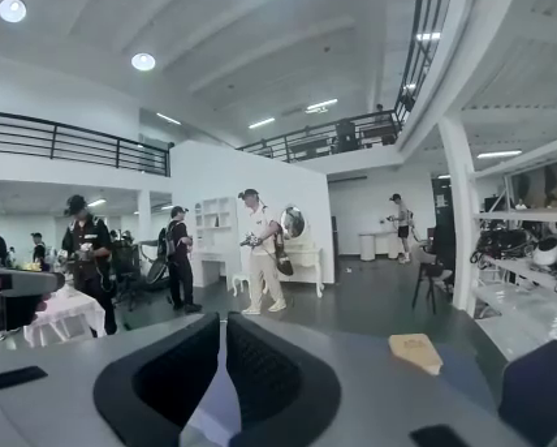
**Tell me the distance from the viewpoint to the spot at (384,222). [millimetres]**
Close to 5568 mm.

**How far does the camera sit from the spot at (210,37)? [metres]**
Close to 3.588 m.

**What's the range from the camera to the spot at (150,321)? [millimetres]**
Estimated at 2193 mm.

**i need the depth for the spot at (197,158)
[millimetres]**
Its depth is about 4275 mm.

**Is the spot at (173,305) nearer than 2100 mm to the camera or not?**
No

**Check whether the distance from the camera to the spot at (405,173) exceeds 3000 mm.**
Yes

